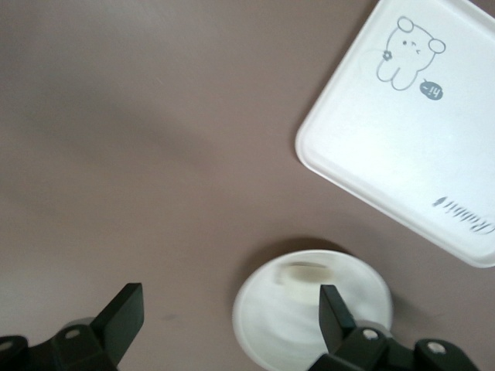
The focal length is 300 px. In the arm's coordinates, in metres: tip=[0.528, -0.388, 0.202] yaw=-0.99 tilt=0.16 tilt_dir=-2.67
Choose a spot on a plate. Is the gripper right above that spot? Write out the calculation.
Plate: pixel (270, 325)
Going straight down, the gripper lands at: (244, 198)
Offset right in the image ≈ 0.032 m
Offset up in the image ≈ -0.180 m
Image right, in the arm's axes = (cos(yaw), sin(yaw)) = (cos(-0.99), sin(-0.99)) = (0.549, -0.836)
Image up, in the arm's axes = (-sin(yaw), cos(yaw)) = (0.836, 0.549)
Move = offset right × image right + offset up × image up = 0.032 × (0.549, -0.836) + (-0.180) × (0.836, 0.549) = (-0.133, -0.126) m
Target = tip + move = (0.528, -0.388) + (-0.133, -0.126) = (0.395, -0.514) m
Distance to move = √((-0.133)² + (-0.126)²) = 0.183 m
Lined up (within 0.02 m)? 0.183 ≥ 0.02, so no
